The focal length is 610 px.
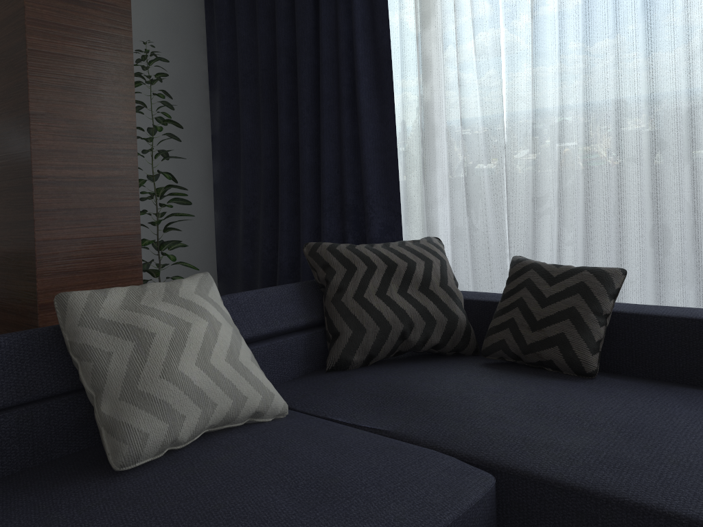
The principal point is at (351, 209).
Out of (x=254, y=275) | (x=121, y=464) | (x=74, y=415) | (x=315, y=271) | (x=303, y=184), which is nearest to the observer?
(x=121, y=464)

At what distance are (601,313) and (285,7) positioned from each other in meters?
2.69

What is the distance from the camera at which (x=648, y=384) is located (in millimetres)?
1786

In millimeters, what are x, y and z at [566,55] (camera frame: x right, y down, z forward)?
(959, -687, 2701)

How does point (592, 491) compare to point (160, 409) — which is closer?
point (592, 491)

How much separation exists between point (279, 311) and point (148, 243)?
1416 millimetres

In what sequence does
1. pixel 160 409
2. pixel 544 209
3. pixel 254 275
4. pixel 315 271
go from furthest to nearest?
pixel 254 275 → pixel 544 209 → pixel 315 271 → pixel 160 409

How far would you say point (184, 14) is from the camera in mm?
4143

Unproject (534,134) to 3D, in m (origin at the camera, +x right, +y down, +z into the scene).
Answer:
(0.83, -0.34, 2.74)

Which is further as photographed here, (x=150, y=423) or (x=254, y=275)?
(x=254, y=275)

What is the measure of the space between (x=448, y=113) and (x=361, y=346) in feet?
4.86

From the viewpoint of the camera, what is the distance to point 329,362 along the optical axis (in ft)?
6.74

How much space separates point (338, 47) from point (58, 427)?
256cm

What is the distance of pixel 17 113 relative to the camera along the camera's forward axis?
2448 millimetres

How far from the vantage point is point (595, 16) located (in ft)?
8.51

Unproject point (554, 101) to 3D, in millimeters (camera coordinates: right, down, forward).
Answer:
(929, -493, 2777)

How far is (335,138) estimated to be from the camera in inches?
139

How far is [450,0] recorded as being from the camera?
3095 mm

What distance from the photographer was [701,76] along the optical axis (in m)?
2.37

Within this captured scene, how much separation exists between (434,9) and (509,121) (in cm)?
77

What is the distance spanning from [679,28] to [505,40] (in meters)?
0.74

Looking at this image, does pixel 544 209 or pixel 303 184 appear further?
pixel 303 184

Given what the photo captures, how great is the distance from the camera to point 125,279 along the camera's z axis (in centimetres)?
266
